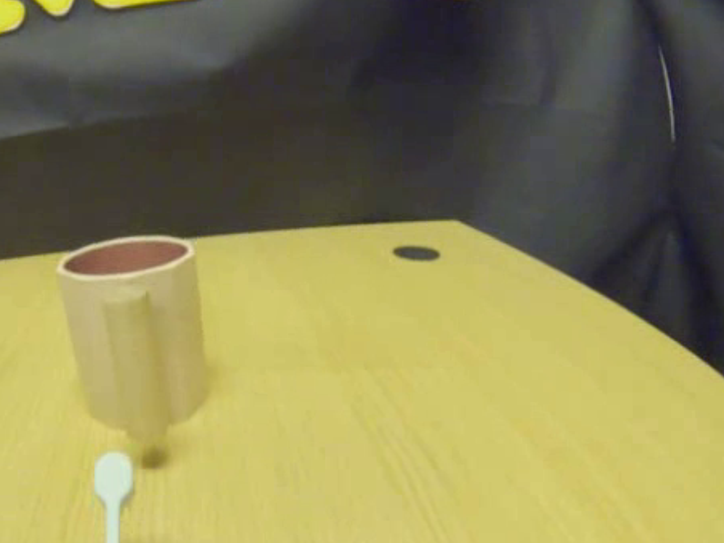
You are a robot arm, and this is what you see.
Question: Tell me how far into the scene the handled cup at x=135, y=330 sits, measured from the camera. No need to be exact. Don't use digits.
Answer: Two hundred sixteen millimetres

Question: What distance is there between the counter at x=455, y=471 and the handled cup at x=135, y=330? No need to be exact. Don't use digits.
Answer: One hundred eighty-five millimetres

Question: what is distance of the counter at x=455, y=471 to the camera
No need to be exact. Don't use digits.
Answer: Two hundred fifty-four millimetres

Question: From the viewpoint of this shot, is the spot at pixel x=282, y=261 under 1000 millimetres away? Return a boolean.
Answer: True

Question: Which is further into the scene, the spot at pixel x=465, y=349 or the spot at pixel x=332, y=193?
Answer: The spot at pixel x=332, y=193

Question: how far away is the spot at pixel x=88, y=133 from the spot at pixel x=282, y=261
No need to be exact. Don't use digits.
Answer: Two hundred ninety-eight millimetres

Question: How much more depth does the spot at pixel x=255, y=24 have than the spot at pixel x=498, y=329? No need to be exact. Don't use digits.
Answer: One hundred forty-six millimetres

